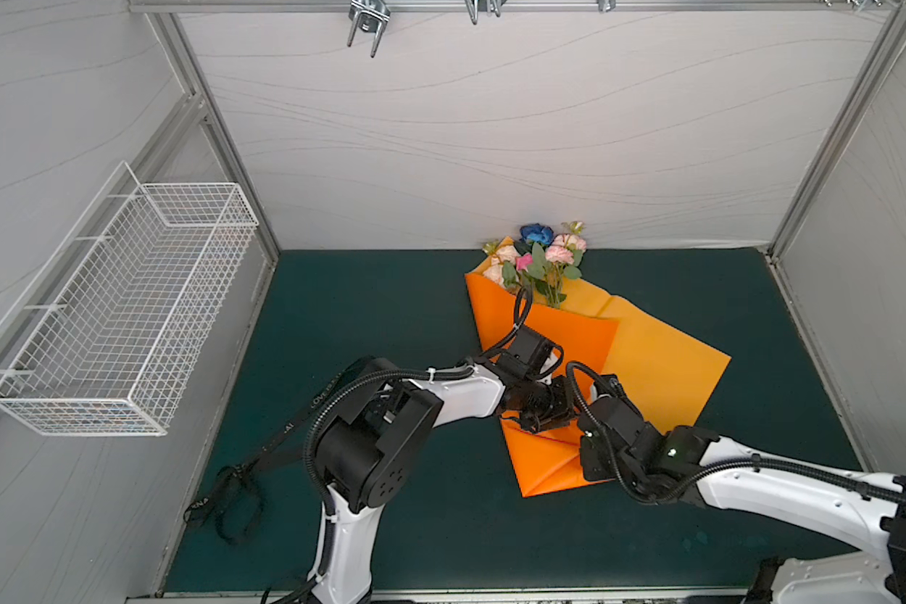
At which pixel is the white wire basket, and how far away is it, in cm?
(109, 336), 69.6 cm
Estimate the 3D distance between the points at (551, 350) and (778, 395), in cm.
49.5
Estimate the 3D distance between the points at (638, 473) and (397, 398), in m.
0.30
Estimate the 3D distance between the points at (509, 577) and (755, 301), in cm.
77.8
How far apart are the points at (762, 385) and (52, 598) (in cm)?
113.1
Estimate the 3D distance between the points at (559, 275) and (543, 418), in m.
0.40
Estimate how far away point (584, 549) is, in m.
0.83
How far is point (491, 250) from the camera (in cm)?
119.5
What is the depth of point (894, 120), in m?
0.92
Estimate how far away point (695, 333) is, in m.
1.10
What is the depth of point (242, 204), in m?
0.79
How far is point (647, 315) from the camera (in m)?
1.14
